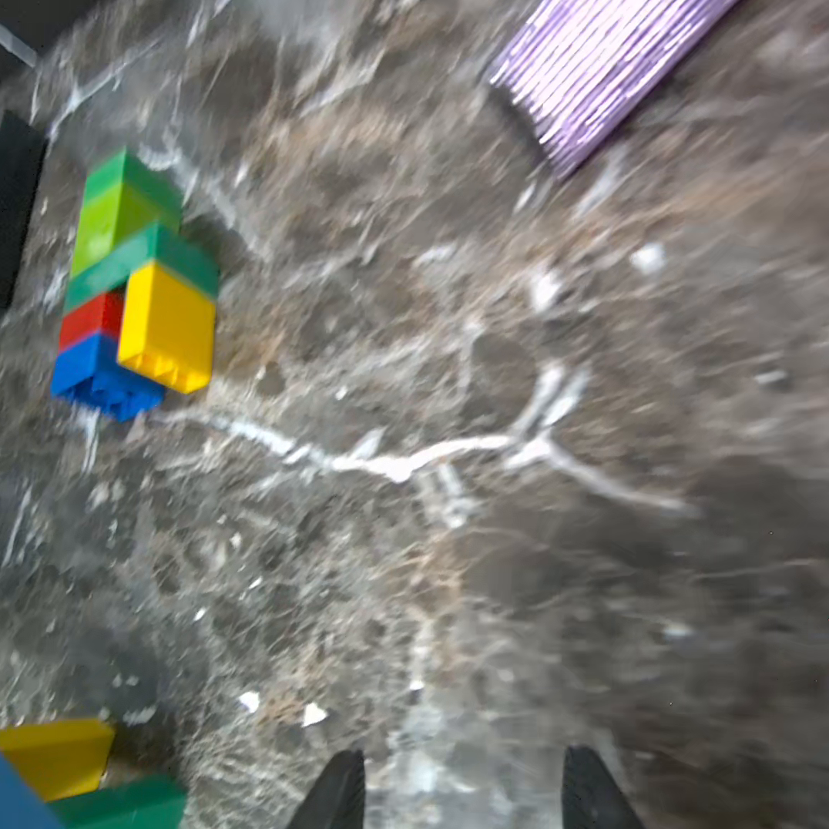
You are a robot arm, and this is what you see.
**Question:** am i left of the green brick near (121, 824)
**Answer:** no

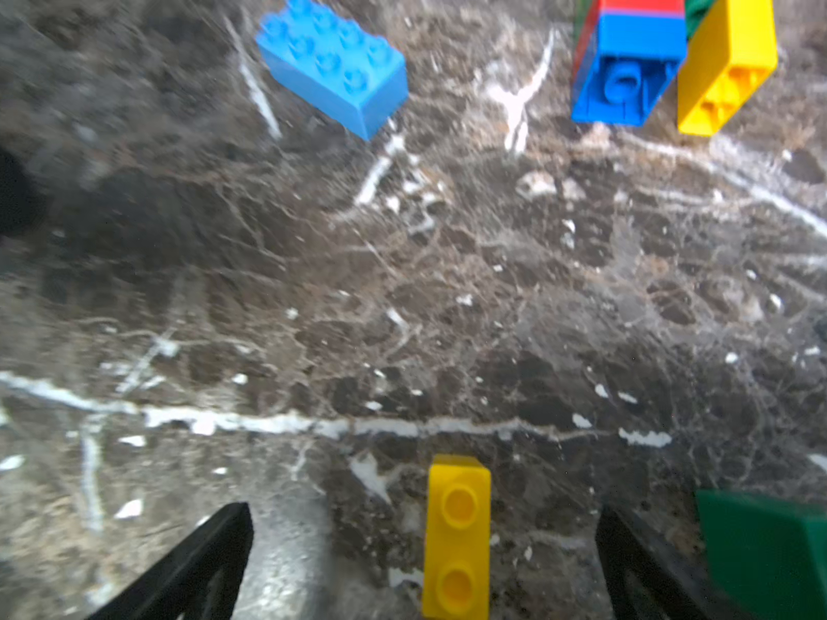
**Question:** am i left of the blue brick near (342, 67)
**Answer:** no

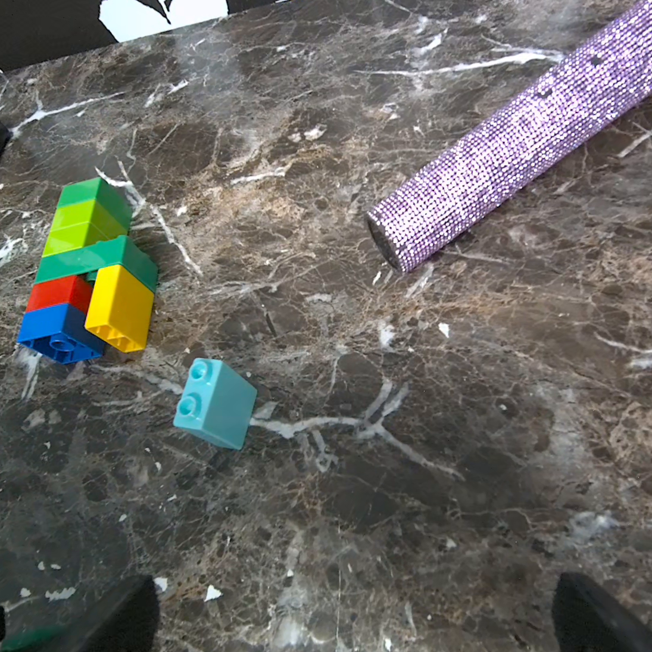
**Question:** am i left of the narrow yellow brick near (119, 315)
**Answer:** no

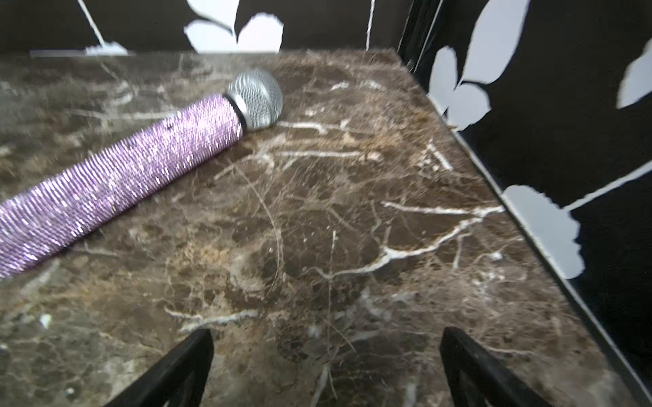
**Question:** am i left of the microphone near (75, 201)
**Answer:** no

